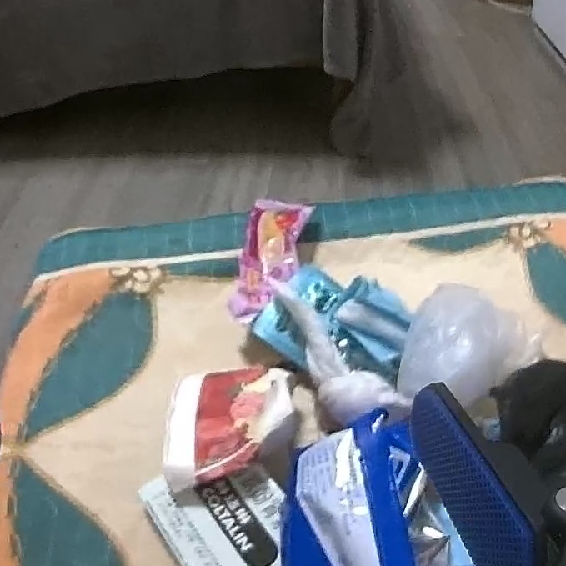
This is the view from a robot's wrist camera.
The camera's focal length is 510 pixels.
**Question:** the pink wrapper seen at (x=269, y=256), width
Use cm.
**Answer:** 4.3

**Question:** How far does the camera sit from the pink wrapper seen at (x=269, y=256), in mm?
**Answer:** 379

